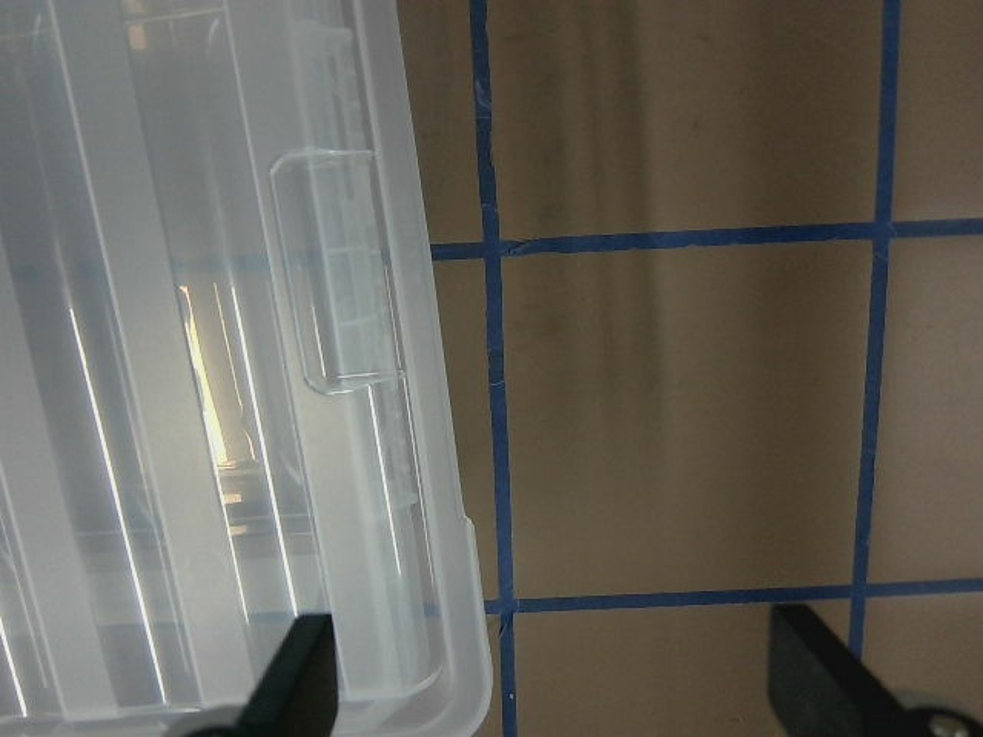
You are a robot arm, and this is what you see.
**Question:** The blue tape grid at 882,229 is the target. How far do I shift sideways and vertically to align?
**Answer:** Right 22.1 cm, up 11.1 cm.

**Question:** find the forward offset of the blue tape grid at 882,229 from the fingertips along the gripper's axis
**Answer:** 28.5 cm.

